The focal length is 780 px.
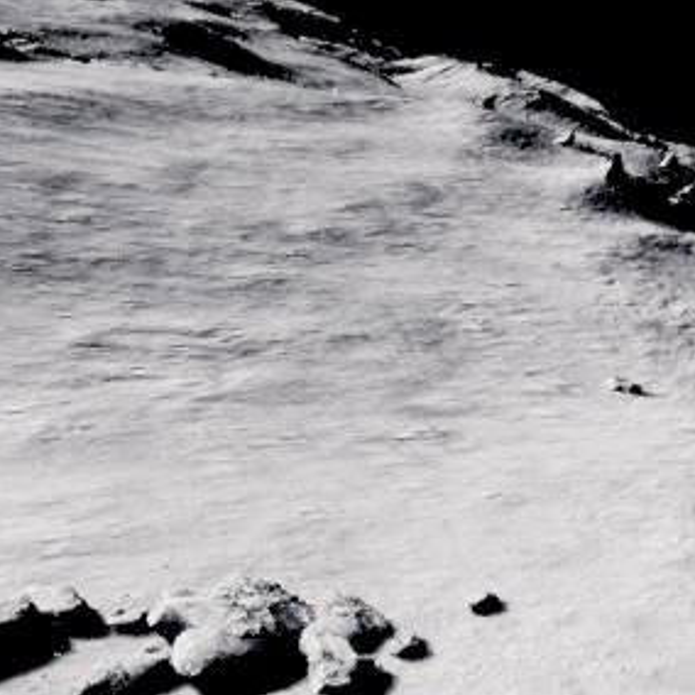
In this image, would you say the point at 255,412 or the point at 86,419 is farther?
the point at 255,412

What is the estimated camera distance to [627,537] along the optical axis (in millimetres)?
15260

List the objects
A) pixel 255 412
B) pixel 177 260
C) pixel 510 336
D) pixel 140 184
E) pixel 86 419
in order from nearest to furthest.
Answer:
pixel 86 419
pixel 255 412
pixel 510 336
pixel 177 260
pixel 140 184

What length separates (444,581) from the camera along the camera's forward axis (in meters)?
13.2

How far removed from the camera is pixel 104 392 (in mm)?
25573

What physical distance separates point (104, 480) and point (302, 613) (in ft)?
26.9

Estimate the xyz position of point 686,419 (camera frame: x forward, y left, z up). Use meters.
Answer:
(28.14, -13.00, -2.71)

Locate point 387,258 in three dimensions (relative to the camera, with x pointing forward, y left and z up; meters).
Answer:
(50.31, -2.86, 5.27)

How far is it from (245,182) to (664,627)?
58.0 meters

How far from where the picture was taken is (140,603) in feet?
40.5

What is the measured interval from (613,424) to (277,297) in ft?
62.9

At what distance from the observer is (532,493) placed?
18348 millimetres

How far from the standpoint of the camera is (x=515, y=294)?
46.5m

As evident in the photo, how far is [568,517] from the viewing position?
54.4 ft

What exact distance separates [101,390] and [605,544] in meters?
16.6

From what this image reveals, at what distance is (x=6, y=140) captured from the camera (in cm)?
6139

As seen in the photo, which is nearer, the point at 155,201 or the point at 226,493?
the point at 226,493

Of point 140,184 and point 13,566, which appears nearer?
point 13,566

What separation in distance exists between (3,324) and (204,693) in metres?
23.1

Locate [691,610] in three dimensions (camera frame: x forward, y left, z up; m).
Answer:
(11.64, -5.63, -4.32)

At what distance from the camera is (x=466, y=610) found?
12.0 m

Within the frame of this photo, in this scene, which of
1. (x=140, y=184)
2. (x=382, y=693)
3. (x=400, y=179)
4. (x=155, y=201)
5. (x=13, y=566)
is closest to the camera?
(x=382, y=693)

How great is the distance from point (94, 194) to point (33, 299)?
20.4 metres
